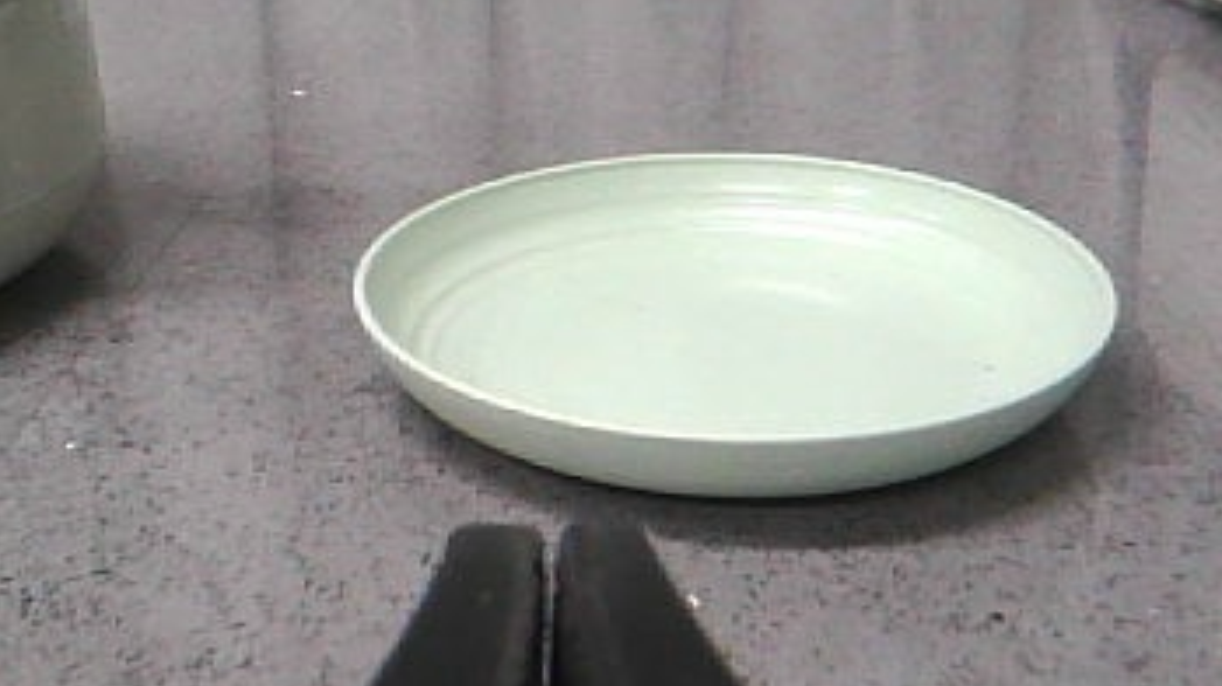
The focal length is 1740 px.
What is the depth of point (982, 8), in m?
0.86
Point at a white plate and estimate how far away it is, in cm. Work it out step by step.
Pixel: (642, 323)
Endpoints: (365, 325), (1111, 325)
Size in the image = 1111 - 365 = 746 px
True size ≈ 18.4 cm
Depth = focal length × true size / size in the image = 1740 × 18.4 / 746 = 42.9 cm
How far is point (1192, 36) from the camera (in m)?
0.80
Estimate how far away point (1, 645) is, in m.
0.35
